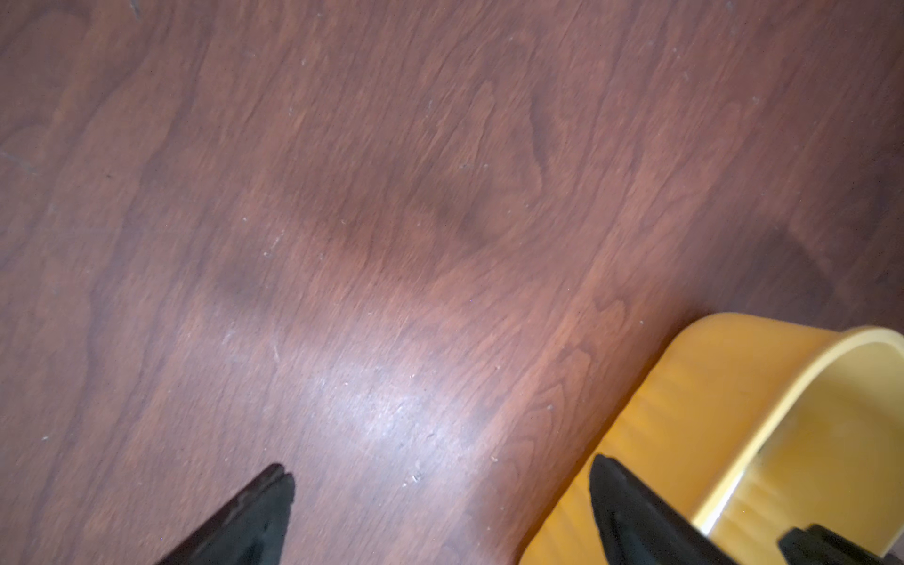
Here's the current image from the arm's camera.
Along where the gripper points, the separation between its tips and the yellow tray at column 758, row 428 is three centimetres.
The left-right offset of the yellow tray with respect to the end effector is thirteen centimetres to the right.
